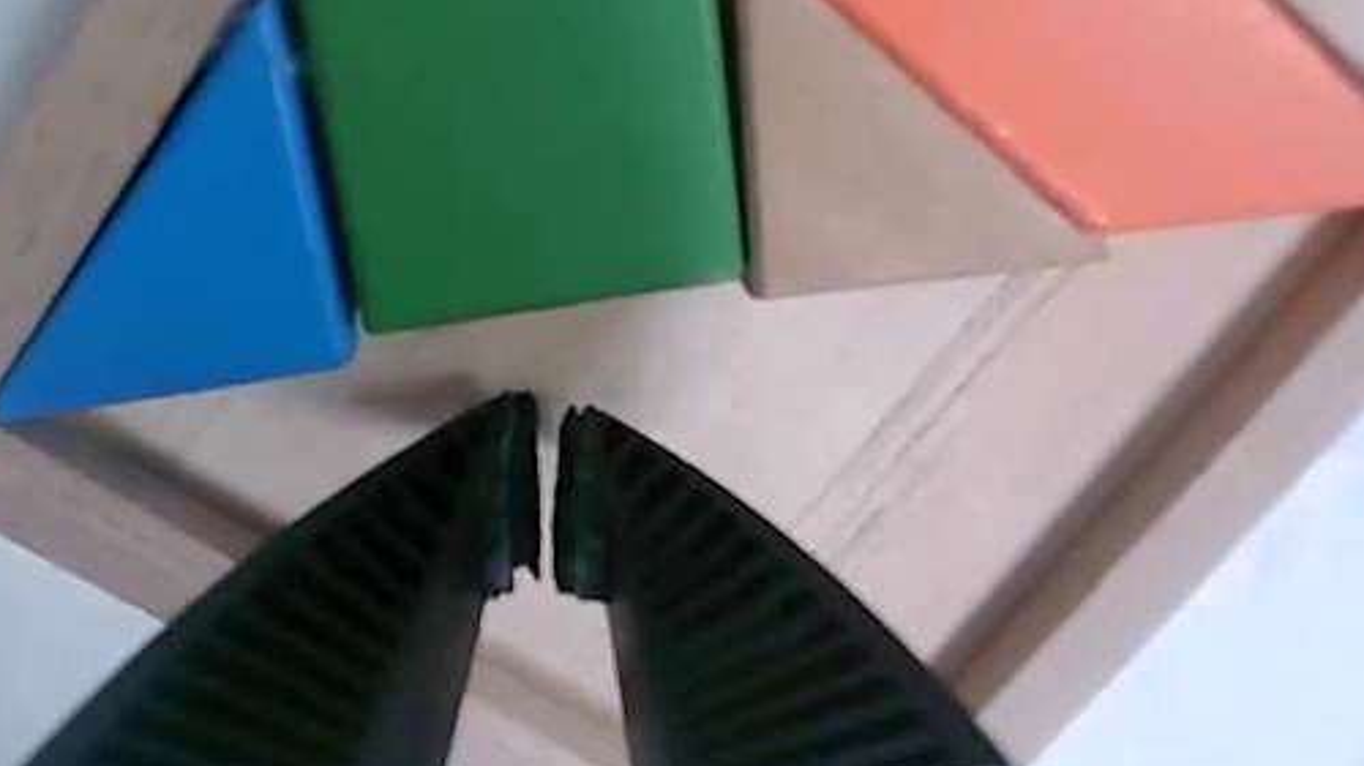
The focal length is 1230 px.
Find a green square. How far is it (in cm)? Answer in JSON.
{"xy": [516, 96], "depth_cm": 11.1}
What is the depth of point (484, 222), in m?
0.11
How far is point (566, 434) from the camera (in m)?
0.12
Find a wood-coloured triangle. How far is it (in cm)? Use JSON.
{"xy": [866, 167], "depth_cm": 11.5}
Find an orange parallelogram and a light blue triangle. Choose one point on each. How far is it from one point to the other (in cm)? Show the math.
Orange parallelogram: pixel (1070, 42), depth ≈ 11.4 cm
Light blue triangle: pixel (184, 260), depth ≈ 11.4 cm
Difference in the image plane ≈ 8.4 cm
Depth difference = 11.4 - 11.4 = 0.0 cm
Straight-line distance = sqrt(difference in the image plane^2 + depth difference^2) = sqrt(8.4^2 + 0.0^2) = 8.4 cm
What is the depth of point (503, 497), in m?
0.11
